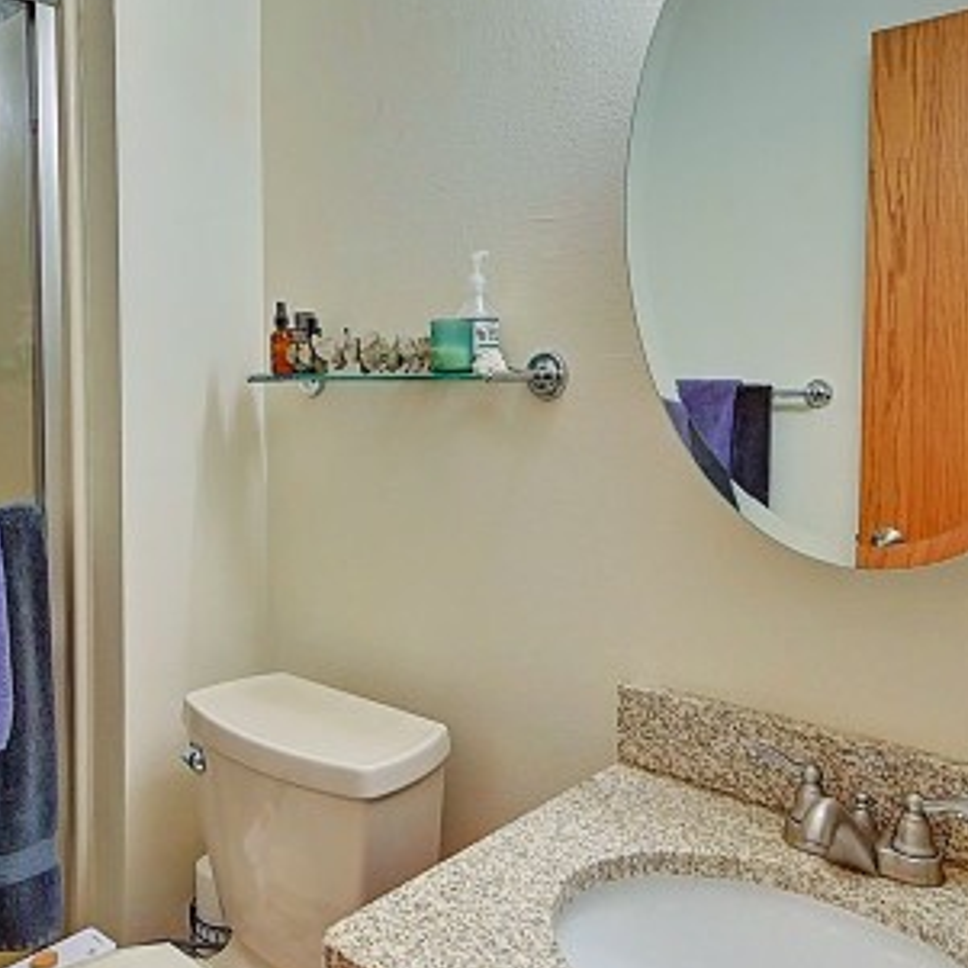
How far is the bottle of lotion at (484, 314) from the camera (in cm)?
144.2
